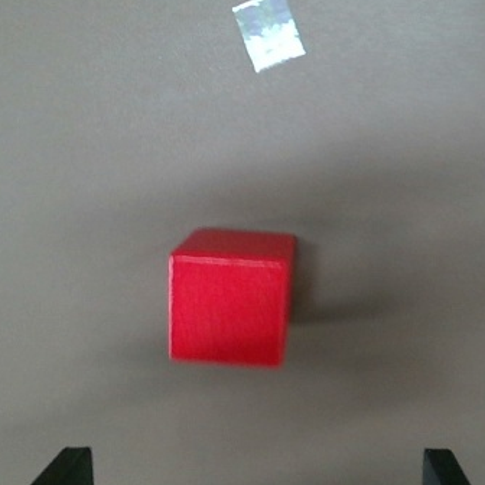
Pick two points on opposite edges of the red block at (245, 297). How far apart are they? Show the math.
True size ≈ 5.0 cm
Edges: (169, 292), (290, 301)
Size in pixels = √((290 − 169)² + (301 − 292)²) = 121 px
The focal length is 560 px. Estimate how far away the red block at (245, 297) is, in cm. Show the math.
Depth = focal length × true size ÷ size in pixels = 560 × 5.0 ÷ 121 = 23.1 cm
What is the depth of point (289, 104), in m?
0.259
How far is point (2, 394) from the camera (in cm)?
30.2
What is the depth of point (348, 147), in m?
0.263
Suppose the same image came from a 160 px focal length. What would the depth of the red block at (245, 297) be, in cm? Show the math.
Depth = focal length × true size ÷ size in pixels = 160 × 5.0 ÷ 121 = 6.6 cm
